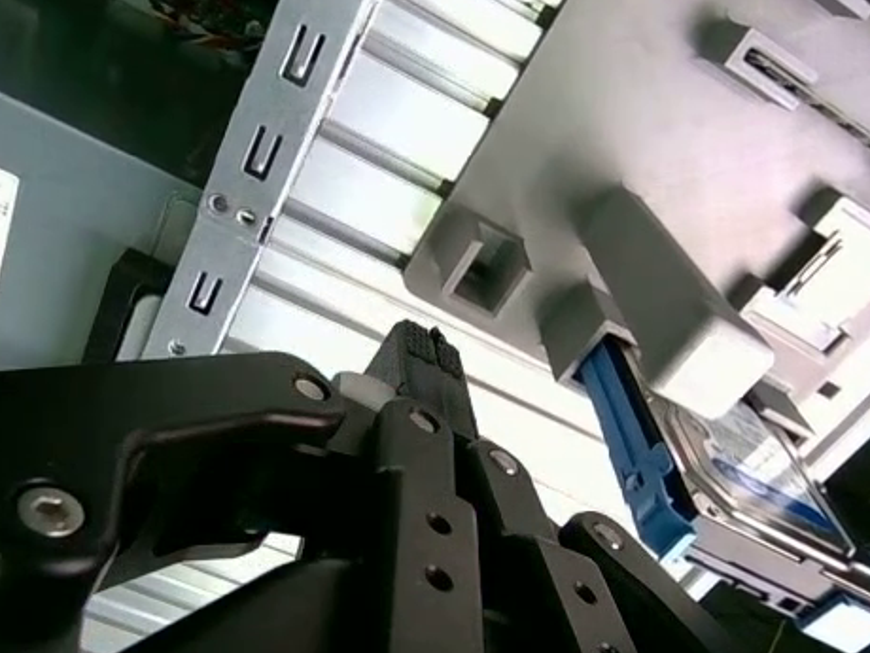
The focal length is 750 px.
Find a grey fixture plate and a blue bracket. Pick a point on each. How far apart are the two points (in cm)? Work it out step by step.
Grey fixture plate: at (664, 144), depth ~ 32.1 cm
Blue bracket: at (632, 440), depth ~ 28.2 cm
Difference in the image plane ~ 13.0 cm
Depth difference = 32.1 - 28.2 = 3.9 cm
Distance = sqrt(difference in the image plane**2 + depth difference**2) = sqrt(13.0**2 + 3.9**2) = 13.6 cm
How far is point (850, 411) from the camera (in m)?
0.400
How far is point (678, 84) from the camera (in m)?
0.308
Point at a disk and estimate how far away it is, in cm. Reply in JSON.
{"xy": [749, 472], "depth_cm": 28.6}
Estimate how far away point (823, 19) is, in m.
0.290
